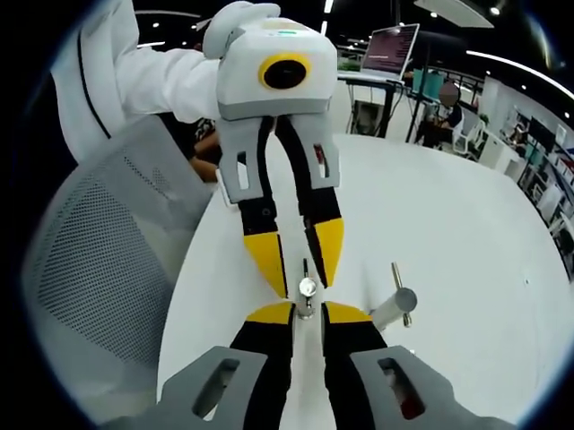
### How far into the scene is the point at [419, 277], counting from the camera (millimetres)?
Close to 183 millimetres.

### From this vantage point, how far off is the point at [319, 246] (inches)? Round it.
About 5 inches.

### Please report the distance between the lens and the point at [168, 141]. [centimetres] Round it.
Estimated at 21 centimetres.

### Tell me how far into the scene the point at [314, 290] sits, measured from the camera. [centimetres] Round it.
Depth: 12 centimetres.

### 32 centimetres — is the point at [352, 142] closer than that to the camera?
No.

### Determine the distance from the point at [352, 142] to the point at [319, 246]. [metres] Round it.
Somewhere around 0.39 metres.

